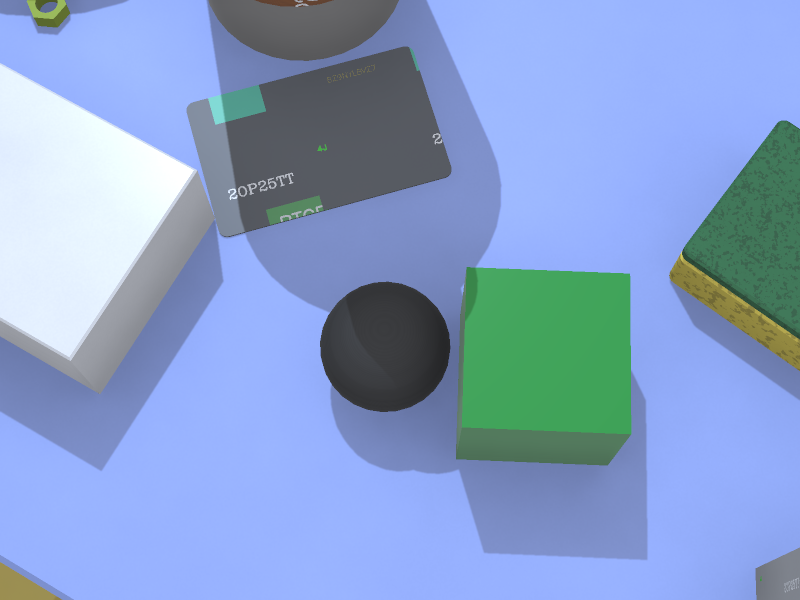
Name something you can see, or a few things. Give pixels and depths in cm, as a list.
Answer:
- cube (544, 366): 42.5 cm
- nut (51, 16): 51.1 cm

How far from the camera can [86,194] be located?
0.45 meters

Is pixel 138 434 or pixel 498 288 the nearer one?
pixel 498 288

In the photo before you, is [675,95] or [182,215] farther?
[675,95]

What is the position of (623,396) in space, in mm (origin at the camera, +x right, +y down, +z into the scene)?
(68, 29, 422)

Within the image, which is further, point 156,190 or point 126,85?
point 126,85

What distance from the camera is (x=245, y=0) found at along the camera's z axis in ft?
1.57

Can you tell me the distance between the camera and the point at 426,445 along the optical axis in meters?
0.47

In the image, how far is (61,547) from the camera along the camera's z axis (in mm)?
460

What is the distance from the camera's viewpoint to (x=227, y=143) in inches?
19.76

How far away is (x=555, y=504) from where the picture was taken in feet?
1.52

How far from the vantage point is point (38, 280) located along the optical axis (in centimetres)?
43.9

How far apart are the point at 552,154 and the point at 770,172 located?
0.256ft

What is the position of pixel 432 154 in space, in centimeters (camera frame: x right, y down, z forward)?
(1.2, -5.2, 50.1)

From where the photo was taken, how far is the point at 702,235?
1.508ft

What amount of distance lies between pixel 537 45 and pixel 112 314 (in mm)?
187

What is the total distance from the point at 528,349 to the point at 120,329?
13.6cm

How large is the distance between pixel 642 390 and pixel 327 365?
110 millimetres
